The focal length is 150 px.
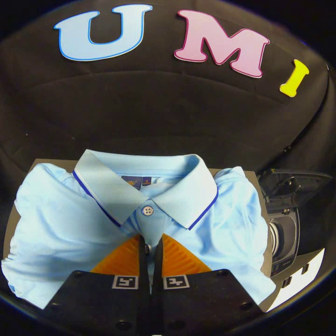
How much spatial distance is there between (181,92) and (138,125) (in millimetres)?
251

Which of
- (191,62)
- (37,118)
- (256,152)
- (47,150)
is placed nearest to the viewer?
(191,62)

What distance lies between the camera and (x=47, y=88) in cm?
35.4

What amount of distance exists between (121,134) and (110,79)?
31.2 cm

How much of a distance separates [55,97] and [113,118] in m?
0.291

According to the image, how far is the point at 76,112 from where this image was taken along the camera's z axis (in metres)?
0.506

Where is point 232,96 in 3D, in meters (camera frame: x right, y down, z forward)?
(0.280, -0.345, 0.520)

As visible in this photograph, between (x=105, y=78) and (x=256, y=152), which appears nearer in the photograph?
(x=105, y=78)

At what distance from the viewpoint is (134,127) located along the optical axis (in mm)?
640

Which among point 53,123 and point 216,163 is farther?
point 216,163

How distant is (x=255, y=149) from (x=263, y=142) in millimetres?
79

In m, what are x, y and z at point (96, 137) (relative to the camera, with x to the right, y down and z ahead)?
(-0.346, -0.173, 0.656)

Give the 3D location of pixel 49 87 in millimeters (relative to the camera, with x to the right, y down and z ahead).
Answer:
(-449, -372, 353)

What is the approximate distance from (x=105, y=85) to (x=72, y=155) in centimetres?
52.7

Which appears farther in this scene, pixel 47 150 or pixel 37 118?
pixel 47 150

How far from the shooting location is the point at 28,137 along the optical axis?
0.536 meters

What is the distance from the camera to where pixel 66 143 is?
0.652m

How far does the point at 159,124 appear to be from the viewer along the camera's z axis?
0.643 meters

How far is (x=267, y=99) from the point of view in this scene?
0.512m

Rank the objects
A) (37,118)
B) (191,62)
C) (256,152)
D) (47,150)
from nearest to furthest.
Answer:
(191,62), (37,118), (47,150), (256,152)

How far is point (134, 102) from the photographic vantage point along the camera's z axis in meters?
0.526

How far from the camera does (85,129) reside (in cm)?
59.9

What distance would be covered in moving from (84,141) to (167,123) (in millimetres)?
426
